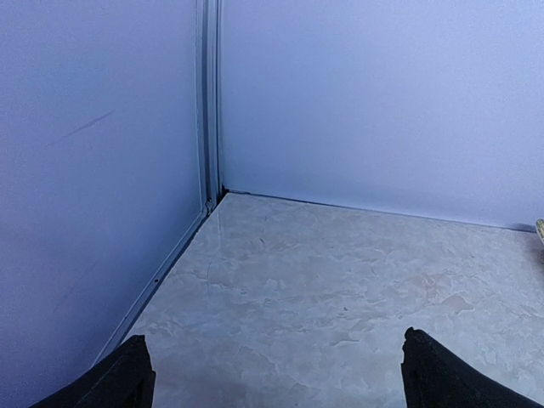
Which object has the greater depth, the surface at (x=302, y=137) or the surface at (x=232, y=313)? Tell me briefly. I think the surface at (x=302, y=137).
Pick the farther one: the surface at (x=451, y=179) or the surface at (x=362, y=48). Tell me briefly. The surface at (x=451, y=179) is farther.
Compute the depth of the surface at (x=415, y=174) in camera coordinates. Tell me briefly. That's 457 millimetres.
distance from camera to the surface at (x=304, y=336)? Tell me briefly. About 256 millimetres from the camera.
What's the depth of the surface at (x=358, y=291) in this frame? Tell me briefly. I'd say 309 millimetres.
